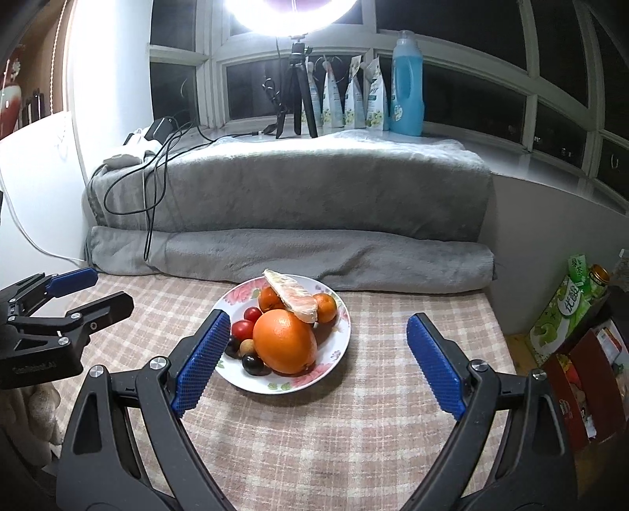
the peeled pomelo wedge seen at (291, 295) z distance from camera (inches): 10.5
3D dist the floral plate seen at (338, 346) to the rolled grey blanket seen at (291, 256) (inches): 6.5
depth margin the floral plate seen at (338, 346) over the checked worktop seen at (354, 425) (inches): 2.2
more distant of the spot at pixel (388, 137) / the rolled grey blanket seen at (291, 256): spot at pixel (388, 137)
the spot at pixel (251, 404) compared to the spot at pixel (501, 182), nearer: spot at pixel (251, 404)
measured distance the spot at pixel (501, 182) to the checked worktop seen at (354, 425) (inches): 15.5
